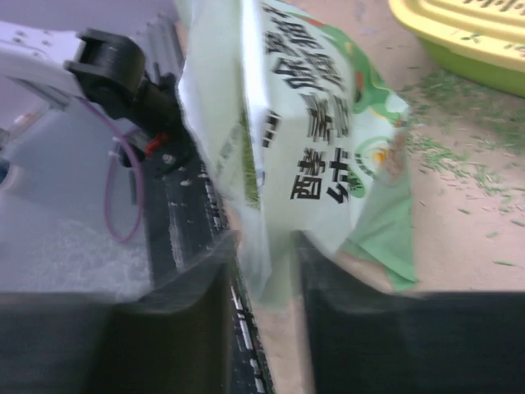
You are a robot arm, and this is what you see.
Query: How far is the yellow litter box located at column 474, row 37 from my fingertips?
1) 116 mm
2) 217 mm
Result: 2
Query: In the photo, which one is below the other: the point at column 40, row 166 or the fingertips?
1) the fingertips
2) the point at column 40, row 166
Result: 1
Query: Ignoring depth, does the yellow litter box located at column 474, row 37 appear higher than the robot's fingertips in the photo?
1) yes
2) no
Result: 1
